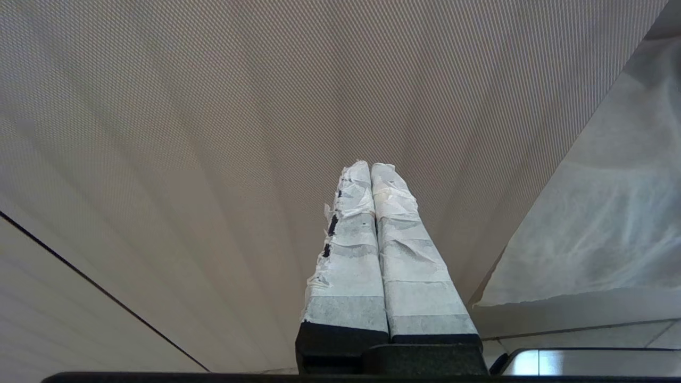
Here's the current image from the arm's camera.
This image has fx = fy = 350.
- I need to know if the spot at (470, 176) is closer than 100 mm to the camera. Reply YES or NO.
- NO
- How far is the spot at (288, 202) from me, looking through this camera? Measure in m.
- Approximately 0.270 m.
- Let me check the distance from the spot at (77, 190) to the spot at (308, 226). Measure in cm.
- That's roughly 16.9 cm.
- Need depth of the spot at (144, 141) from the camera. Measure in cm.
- Maybe 21.5 cm.
